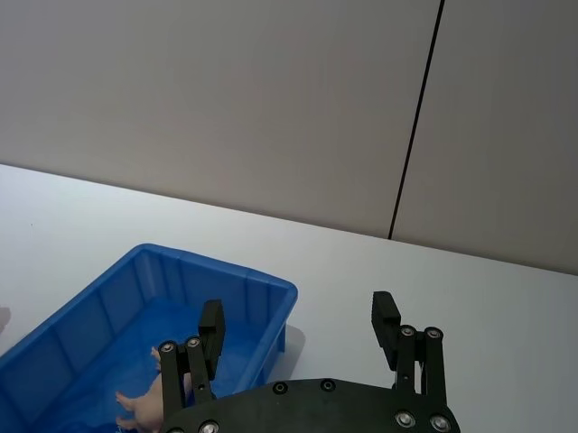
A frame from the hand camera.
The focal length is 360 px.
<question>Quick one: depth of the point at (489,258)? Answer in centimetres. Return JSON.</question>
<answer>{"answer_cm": 50}</answer>
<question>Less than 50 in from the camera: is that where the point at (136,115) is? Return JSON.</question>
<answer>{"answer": true}</answer>
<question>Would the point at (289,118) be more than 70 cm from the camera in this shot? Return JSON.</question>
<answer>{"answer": false}</answer>
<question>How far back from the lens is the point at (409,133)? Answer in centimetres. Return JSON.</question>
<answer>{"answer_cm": 44}</answer>
